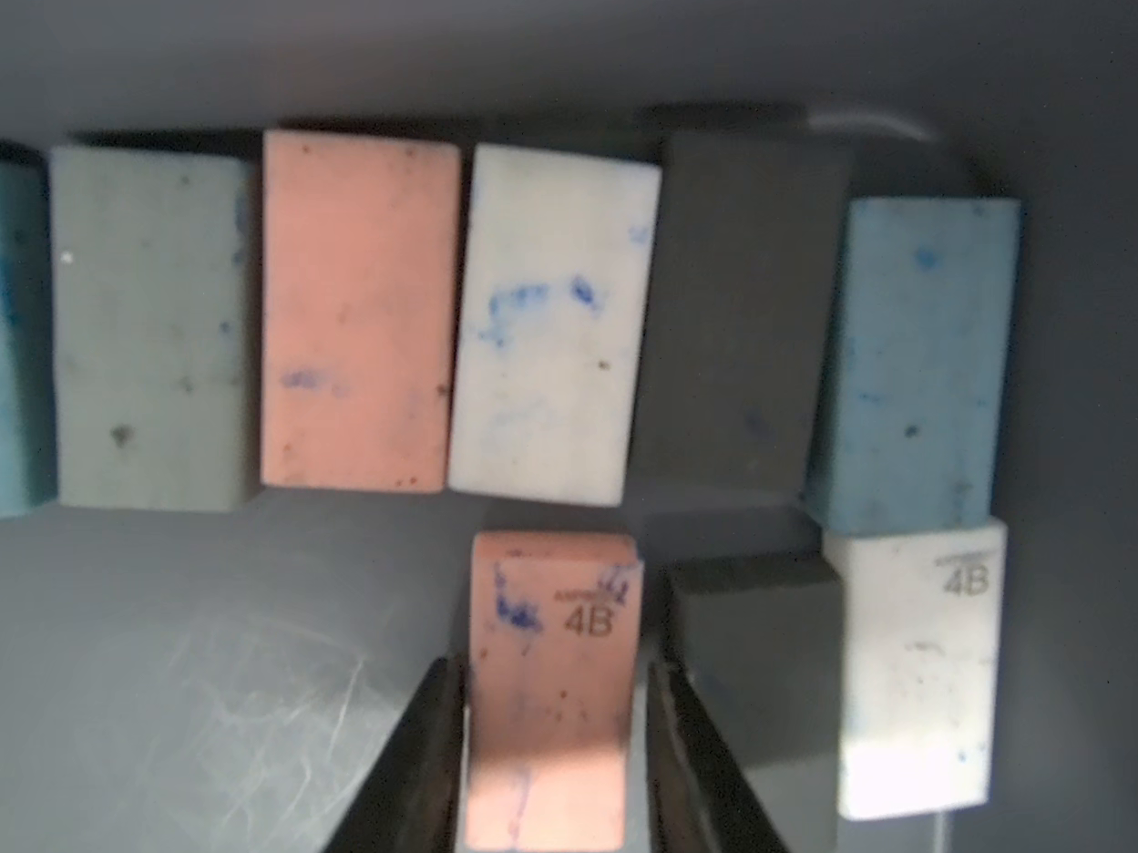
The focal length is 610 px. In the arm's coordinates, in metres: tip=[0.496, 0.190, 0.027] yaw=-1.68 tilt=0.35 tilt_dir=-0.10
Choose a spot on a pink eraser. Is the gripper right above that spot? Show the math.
Pink eraser: pixel (548, 723)
Going straight down, the gripper lands at: (574, 685)
Offset right in the image ≈ -0.003 m
Offset up in the image ≈ 0.002 m
Image right, in the arm's axes = (cos(yaw), sin(yaw)) = (cos(-1.68), sin(-1.68)) = (-0.109, -0.994)
Image up, in the arm's axes = (-sin(yaw), cos(yaw)) = (0.994, -0.109)
Move = offset right × image right + offset up × image up = -0.003 × (-0.109, -0.994) + 0.002 × (0.994, -0.109) = (0.002, 0.003) m
New position = tip + move = (0.496, 0.190) + (0.002, 0.003) = (0.498, 0.193) m
Distance to move = √(0.002² + 0.003²) = 0.004 m
Lined up (within 0.02 m)? 0.004 < 0.02, so yes
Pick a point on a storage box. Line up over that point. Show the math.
Storage box: pixel (53, 686)
Going straight down, the gripper lands at: (574, 685)
Offset right in the image ≈ -0.082 m
Offset up in the image ≈ -0.003 m
Image right, in the arm's axes = (cos(yaw), sin(yaw)) = (cos(-1.68), sin(-1.68)) = (-0.109, -0.994)
Image up, in the arm's axes = (-sin(yaw), cos(yaw)) = (0.994, -0.109)
Move = offset right × image right + offset up × image up = -0.082 × (-0.109, -0.994) + (-0.003) × (0.994, -0.109) = (0.006, 0.082) m
New position = tip + move = (0.496, 0.190) + (0.006, 0.082) = (0.502, 0.272) m
Distance to move = √(0.006² + 0.082²) = 0.082 m
Lined up before the move (within 0.02 m)? 0.082 ≥ 0.02, so no
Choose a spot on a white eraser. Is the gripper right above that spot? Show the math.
White eraser: pixel (917, 667)
Going straight down, the gripper lands at: (574, 685)
Offset right in the image ≈ 0.052 m
Offset up in the image ≈ 0.005 m
Image right, in the arm's axes = (cos(yaw), sin(yaw)) = (cos(-1.68), sin(-1.68)) = (-0.109, -0.994)
Image up, in the arm's axes = (-sin(yaw), cos(yaw)) = (0.994, -0.109)
Move = offset right × image right + offset up × image up = 0.052 × (-0.109, -0.994) + 0.005 × (0.994, -0.109) = (-0.001, -0.052) m
New position = tip + move = (0.496, 0.190) + (-0.001, -0.052) = (0.495, 0.138) m
Distance to move = √((-0.001)² + (-0.052)²) = 0.052 m
Lined up (within 0.02 m)? 0.052 ≥ 0.02, so no
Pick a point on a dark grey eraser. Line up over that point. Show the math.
Dark grey eraser: pixel (756, 639)
Going straight down, the gripper lands at: (574, 685)
Offset right in the image ≈ 0.026 m
Offset up in the image ≈ 0.010 m
Image right, in the arm's axes = (cos(yaw), sin(yaw)) = (cos(-1.68), sin(-1.68)) = (-0.109, -0.994)
Image up, in the arm's axes = (-sin(yaw), cos(yaw)) = (0.994, -0.109)
Move = offset right × image right + offset up × image up = 0.026 × (-0.109, -0.994) + 0.010 × (0.994, -0.109) = (0.007, -0.027) m
New position = tip + move = (0.496, 0.190) + (0.007, -0.027) = (0.503, 0.163) m
Distance to move = √(0.007² + (-0.027)²) = 0.028 m
Lined up before the move (within 0.02 m)? 0.028 ≥ 0.02, so no
